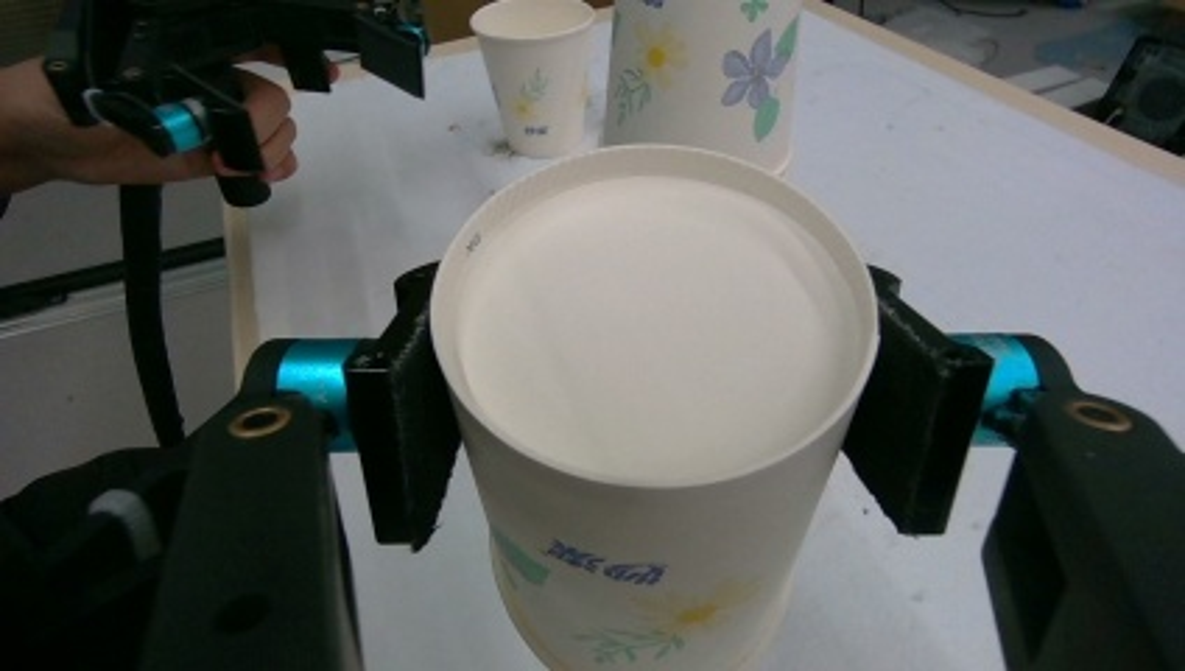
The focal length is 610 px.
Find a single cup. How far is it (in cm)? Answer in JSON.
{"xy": [535, 71], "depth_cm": 35.3}
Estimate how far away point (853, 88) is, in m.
0.45
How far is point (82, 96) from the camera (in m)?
0.20
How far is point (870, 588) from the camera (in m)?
0.20
